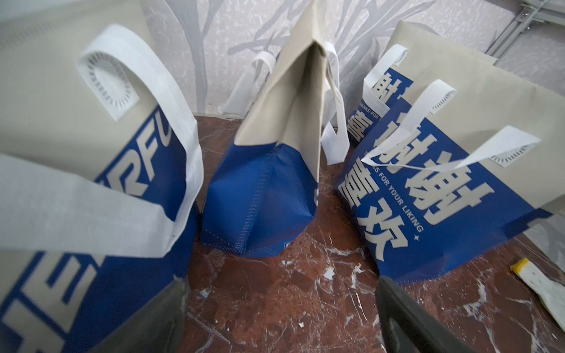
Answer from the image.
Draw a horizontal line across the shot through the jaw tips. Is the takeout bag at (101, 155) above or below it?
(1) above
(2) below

(1) above

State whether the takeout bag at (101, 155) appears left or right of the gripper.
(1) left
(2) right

(1) left

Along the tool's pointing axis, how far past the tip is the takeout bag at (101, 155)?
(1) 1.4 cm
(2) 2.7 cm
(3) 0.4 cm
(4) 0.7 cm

(2) 2.7 cm

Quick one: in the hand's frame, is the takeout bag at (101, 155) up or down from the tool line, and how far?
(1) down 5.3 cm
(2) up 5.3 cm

(2) up 5.3 cm

